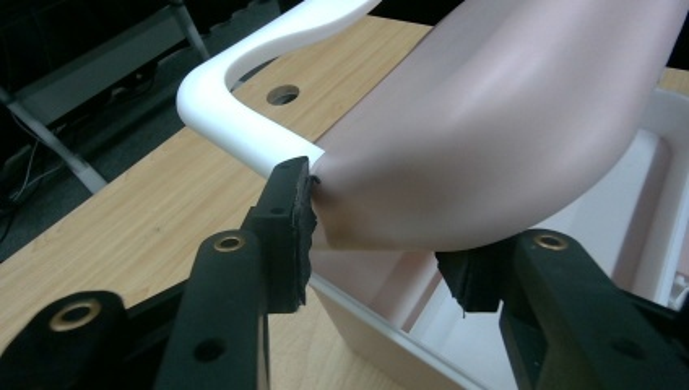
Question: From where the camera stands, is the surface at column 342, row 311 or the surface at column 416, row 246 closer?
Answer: The surface at column 416, row 246

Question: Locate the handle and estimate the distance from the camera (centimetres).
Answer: column 234, row 122, 14 cm

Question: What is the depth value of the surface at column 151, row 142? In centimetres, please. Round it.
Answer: 161 cm

